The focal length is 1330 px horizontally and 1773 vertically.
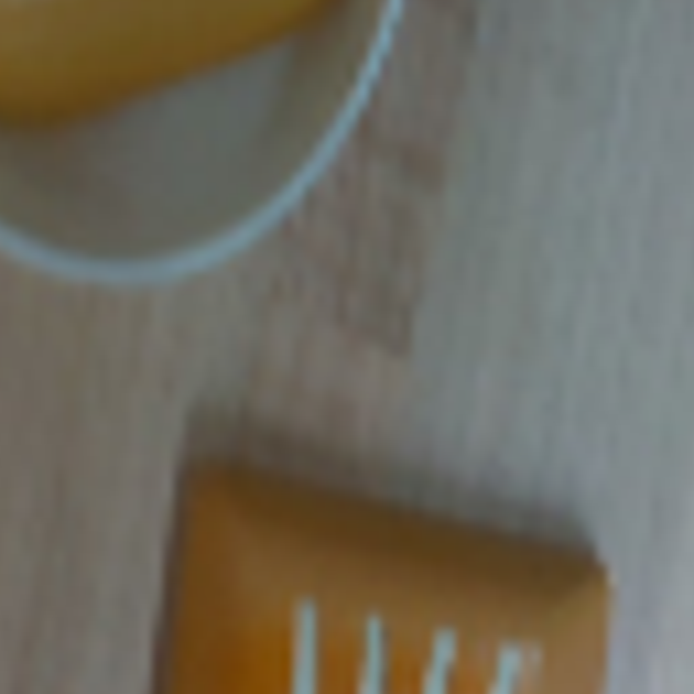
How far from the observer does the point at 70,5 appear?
27.9 cm

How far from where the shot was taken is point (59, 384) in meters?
0.292

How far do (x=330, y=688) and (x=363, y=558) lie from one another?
0.021m

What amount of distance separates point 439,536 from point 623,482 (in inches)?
1.67

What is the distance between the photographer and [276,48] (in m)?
0.297

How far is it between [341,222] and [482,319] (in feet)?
0.115

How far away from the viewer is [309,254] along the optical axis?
11.52 inches

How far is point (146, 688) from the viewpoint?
29.5cm

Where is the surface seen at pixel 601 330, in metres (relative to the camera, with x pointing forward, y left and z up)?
(0.295, -0.057, 0.003)

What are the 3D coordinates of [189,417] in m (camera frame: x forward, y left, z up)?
(0.294, 0.034, -0.011)

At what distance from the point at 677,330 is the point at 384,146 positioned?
0.072 m

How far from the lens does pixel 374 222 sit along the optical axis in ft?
0.961

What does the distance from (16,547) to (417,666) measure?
8.7 cm

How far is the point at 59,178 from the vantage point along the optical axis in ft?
0.952

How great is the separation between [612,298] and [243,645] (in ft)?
0.320

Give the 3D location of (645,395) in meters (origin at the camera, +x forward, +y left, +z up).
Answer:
(0.295, -0.066, -0.008)

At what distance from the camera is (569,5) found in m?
0.294

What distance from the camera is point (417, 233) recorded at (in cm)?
29.3
